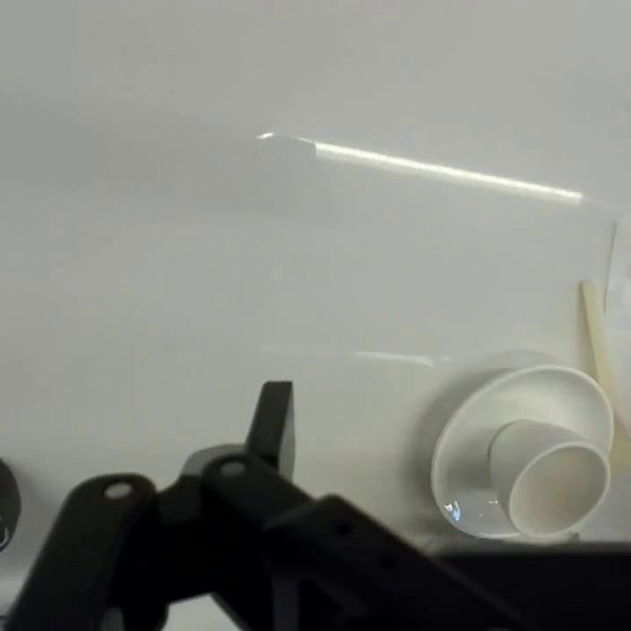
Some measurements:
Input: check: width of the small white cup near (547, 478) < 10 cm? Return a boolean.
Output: True
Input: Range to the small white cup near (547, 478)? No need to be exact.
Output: That's 14 in.
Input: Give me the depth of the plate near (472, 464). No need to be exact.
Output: The plate near (472, 464) sits about 15 in away.
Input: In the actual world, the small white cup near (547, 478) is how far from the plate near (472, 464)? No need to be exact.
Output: roughly 2 in
